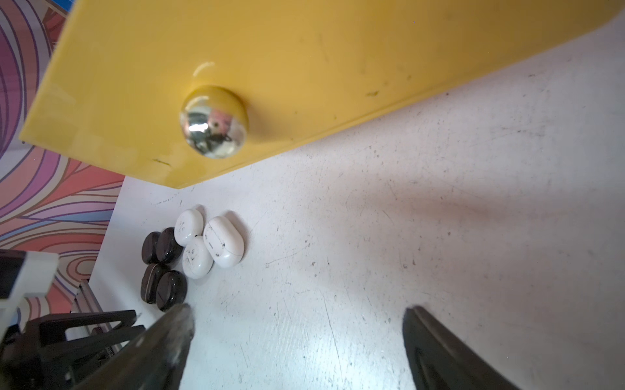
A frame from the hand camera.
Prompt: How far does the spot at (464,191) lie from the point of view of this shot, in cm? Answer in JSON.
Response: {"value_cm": 14.7}

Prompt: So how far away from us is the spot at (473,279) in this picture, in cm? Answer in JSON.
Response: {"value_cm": 13.4}

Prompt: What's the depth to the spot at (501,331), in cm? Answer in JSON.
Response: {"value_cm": 12.2}

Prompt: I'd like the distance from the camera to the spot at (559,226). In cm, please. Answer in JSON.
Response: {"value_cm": 12.0}

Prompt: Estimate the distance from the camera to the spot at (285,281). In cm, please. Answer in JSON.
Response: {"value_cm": 20.9}

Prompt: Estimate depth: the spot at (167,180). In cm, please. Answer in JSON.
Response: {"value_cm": 14.8}

